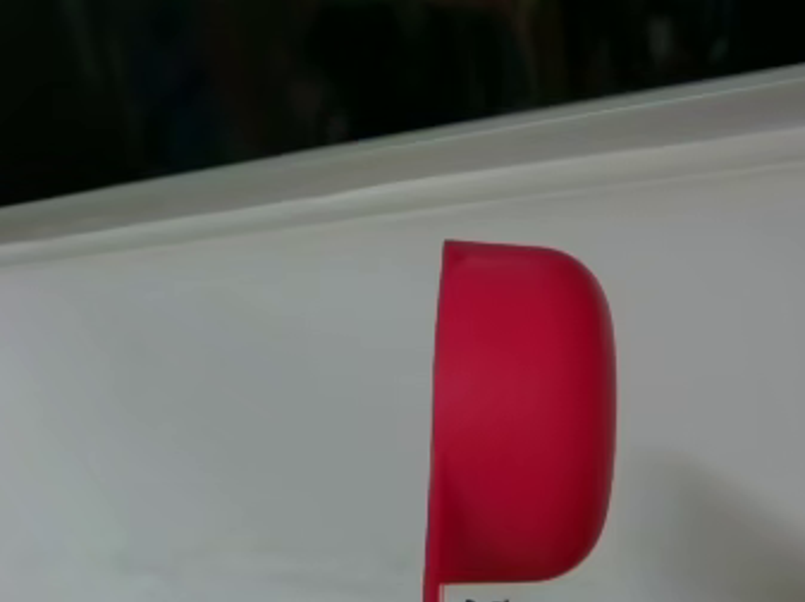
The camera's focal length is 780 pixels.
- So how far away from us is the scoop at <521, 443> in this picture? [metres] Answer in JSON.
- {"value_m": 0.10}
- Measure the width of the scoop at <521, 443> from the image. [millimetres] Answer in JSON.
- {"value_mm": 23}
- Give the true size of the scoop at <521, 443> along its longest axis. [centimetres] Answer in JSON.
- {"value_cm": 5}
